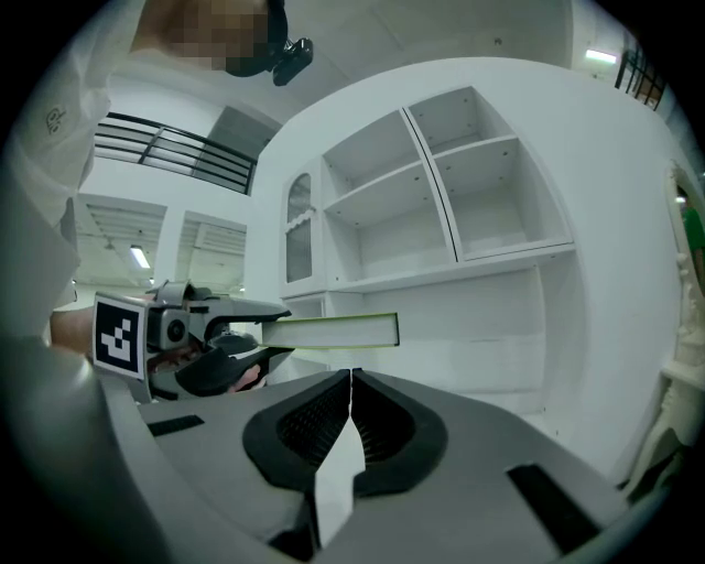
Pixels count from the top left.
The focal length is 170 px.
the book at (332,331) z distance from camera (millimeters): 150
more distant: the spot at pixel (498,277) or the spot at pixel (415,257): spot at pixel (415,257)
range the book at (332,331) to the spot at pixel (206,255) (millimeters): 3845
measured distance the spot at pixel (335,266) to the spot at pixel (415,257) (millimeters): 316
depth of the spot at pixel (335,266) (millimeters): 621
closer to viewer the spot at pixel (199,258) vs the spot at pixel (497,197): spot at pixel (497,197)
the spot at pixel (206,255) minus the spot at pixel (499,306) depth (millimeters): 2191
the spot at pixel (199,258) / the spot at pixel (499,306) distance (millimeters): 4338
